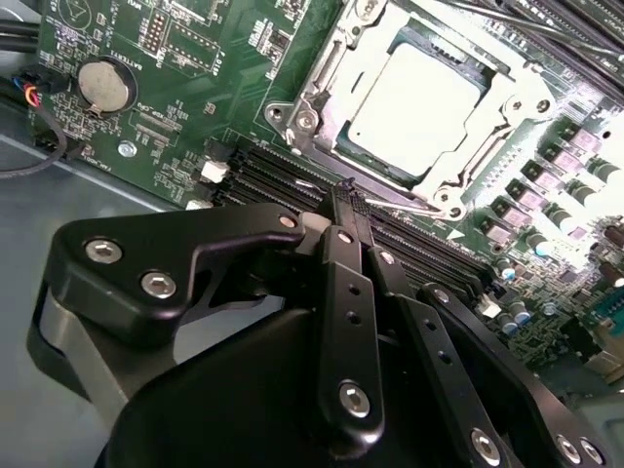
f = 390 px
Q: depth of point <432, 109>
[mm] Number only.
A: 151
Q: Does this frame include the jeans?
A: No
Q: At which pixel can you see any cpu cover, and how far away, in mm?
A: <327, 73>, 147 mm
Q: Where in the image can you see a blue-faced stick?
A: Can't see any blue-faced stick
